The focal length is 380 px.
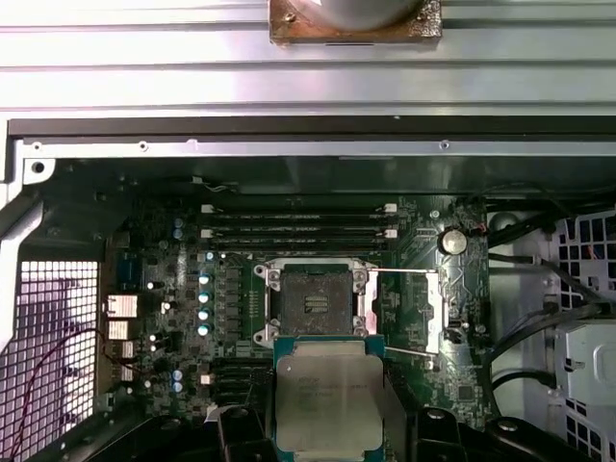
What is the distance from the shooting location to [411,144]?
172 mm

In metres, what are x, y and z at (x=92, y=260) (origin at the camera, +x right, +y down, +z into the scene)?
(-0.156, 0.019, 0.278)

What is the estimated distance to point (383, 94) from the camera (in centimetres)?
34.5

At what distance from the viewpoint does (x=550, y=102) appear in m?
0.34

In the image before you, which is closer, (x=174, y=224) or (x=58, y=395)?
(x=58, y=395)

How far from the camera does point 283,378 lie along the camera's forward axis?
0.494 ft

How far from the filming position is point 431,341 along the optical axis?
269 mm

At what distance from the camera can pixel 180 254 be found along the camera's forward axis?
0.32 metres

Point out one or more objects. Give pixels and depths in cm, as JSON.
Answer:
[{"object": "cpu cover", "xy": [410, 308], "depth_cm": 31.4}]

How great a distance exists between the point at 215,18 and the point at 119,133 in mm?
235

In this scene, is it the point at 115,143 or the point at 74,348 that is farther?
the point at 74,348

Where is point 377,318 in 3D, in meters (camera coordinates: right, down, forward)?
(0.059, 0.068, 0.314)

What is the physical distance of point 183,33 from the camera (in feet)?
1.15

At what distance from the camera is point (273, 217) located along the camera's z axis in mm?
320

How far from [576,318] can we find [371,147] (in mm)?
184

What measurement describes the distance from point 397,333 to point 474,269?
8.3 cm

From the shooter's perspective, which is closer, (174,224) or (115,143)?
(115,143)

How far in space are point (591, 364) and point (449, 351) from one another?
10.1cm
